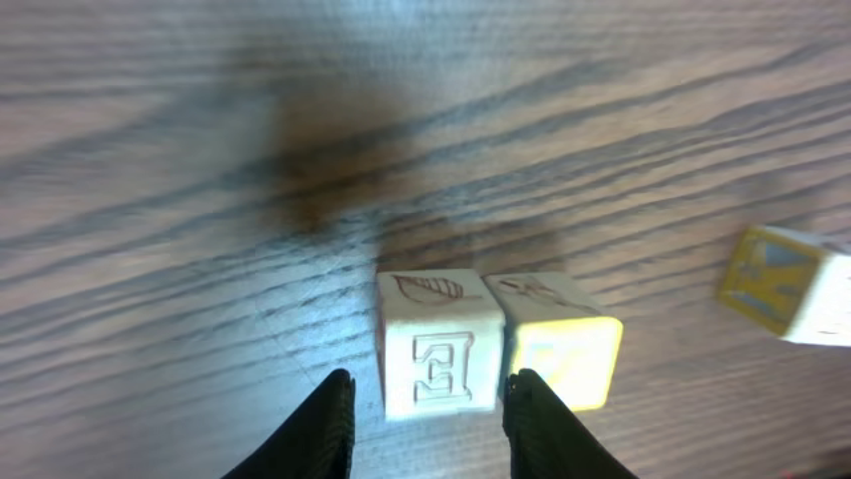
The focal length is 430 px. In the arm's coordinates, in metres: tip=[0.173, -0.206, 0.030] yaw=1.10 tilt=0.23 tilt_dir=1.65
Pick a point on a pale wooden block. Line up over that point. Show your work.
Pale wooden block: pixel (442, 313)
Going straight down, the gripper lands at: (412, 358)
Error right in the image ~ 0.008 m
Error up in the image ~ 0.012 m
Image right, in the arm's axes = (cos(yaw), sin(yaw)) = (cos(1.10), sin(1.10)) = (0.454, 0.891)
Image up, in the arm's axes = (-sin(yaw), cos(yaw)) = (-0.891, 0.454)
Move = error right * image right + error up * image up = 0.008 * (0.454, 0.891) + 0.012 * (-0.891, 0.454) = (-0.007, 0.013) m
Target = tip + move = (0.173, -0.206) + (-0.007, 0.013) = (0.166, -0.193) m
Distance to move = sqrt((-0.007)**2 + 0.013**2) = 0.015 m
Already lined up (within 0.02 m)? 0.015 < 0.02, so yes
